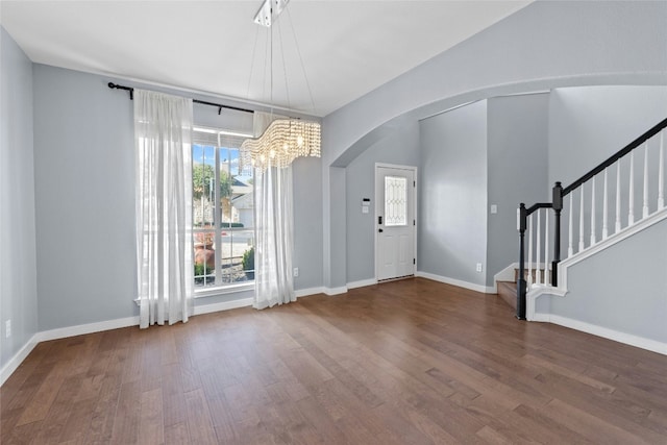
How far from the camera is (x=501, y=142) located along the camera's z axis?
4801 millimetres

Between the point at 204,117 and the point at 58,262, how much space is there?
2.27 metres

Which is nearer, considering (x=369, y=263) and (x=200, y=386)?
(x=200, y=386)

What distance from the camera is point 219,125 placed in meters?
3.89

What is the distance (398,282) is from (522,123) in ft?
11.1

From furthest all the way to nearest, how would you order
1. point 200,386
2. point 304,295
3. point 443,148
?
point 443,148, point 304,295, point 200,386

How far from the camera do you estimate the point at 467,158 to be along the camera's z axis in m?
5.12

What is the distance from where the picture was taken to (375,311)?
12.9 ft

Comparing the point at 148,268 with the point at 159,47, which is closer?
the point at 159,47

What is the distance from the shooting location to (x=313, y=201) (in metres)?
4.65

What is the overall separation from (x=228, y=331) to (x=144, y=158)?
2195 mm

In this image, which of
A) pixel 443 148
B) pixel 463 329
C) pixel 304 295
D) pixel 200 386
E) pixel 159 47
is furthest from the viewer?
pixel 443 148

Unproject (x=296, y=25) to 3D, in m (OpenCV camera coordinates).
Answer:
(-0.30, -1.61, 2.40)

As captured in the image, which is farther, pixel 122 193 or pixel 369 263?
pixel 369 263

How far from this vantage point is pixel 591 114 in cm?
416

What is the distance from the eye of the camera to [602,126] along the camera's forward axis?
4.05m

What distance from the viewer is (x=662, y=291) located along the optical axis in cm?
271

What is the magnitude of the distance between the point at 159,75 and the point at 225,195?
5.05 feet

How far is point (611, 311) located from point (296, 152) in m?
3.54

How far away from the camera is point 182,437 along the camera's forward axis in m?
1.73

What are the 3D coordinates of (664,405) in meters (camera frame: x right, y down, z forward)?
(2.21, 1.22, 1.96)

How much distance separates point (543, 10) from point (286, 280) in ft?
12.7

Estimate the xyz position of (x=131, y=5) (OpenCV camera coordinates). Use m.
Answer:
(-1.49, -1.60, 2.17)
